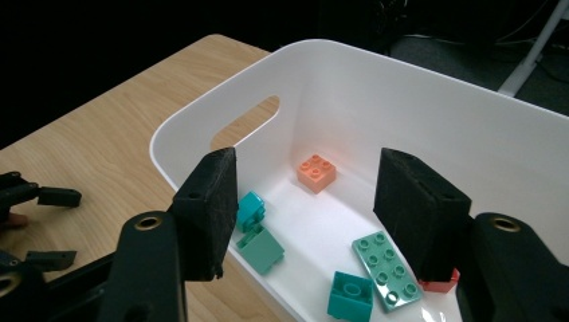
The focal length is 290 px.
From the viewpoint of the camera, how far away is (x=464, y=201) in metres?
0.071

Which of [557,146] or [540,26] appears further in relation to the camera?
[540,26]

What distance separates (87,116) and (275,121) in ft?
1.220

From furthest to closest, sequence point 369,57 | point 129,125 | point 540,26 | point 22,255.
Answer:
point 540,26
point 129,125
point 22,255
point 369,57

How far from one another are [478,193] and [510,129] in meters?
0.062

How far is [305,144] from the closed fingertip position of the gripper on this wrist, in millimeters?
224

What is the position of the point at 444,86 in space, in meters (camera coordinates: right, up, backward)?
(0.114, 0.053, -0.204)

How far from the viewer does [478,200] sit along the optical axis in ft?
0.764

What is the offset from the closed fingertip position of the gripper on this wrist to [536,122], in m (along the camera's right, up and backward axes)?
(0.146, 0.032, -0.064)

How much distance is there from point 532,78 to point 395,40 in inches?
27.75

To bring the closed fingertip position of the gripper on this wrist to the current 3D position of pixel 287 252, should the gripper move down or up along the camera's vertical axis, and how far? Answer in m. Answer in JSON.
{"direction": "down", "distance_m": 0.081}

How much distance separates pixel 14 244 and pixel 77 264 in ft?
0.310

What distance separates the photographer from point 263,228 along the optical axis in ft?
0.912

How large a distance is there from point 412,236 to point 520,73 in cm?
173.8

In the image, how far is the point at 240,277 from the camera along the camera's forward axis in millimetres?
276

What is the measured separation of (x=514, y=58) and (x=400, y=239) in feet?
6.297

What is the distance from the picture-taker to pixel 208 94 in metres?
0.222

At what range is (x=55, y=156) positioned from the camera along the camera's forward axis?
16.68 inches

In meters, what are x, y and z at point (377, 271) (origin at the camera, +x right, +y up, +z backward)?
(0.082, -0.095, -0.252)

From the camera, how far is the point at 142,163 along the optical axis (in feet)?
1.287

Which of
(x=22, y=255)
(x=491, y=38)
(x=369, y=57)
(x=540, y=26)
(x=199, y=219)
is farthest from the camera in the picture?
(x=540, y=26)

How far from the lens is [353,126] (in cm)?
29.1

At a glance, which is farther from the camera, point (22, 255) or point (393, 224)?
point (22, 255)

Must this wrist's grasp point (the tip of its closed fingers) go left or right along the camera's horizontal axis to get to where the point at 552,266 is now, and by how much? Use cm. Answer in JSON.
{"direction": "right", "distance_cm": 4.3}

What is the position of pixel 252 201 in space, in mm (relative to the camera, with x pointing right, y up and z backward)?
(-29, -39, -284)

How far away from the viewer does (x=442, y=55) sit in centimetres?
158.7

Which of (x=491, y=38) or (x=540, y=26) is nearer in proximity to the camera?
(x=491, y=38)
